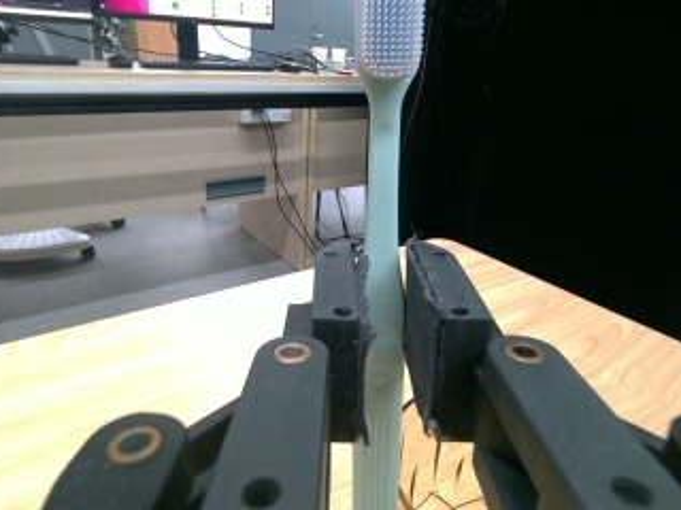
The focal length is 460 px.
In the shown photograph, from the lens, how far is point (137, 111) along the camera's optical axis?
1.018 metres

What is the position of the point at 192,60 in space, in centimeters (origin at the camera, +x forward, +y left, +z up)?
(158.2, 51.2, 67.3)

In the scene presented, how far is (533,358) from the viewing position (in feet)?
0.233

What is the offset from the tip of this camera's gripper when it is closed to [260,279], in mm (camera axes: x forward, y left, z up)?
(1586, 303, -83)

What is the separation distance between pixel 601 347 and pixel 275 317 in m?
0.281

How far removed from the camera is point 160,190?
1382mm

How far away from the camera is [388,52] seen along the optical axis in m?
0.090

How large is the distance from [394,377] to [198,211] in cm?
236.5

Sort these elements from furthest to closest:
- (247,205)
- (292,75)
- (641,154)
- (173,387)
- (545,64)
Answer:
(247,205)
(292,75)
(545,64)
(641,154)
(173,387)

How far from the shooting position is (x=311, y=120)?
1541 mm

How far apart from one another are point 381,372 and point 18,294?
1.782 metres

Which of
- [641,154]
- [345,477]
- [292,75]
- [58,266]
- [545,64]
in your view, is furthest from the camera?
[58,266]

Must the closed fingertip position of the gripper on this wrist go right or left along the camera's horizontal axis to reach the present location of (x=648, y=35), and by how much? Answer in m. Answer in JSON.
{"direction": "right", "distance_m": 0.631}

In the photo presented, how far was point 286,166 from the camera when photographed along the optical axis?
5.176 ft

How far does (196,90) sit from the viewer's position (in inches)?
42.35

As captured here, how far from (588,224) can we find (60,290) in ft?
5.350

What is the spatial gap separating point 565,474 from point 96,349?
0.376 metres

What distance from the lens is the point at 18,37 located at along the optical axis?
1.437 m

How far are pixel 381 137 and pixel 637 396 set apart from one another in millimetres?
347

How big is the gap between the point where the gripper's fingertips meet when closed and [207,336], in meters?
0.297

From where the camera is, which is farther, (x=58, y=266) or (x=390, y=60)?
(x=58, y=266)

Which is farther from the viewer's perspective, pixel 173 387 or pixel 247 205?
pixel 247 205

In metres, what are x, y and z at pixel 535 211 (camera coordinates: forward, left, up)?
(1.267, -0.531, 0.119)

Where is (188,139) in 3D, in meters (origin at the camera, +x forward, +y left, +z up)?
(1.364, 0.453, 0.344)

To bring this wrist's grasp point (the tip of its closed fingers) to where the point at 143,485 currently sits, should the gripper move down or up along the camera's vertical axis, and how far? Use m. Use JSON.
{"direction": "down", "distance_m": 0.017}

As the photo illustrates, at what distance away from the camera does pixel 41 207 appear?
122.9 centimetres

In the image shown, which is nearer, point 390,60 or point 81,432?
point 390,60
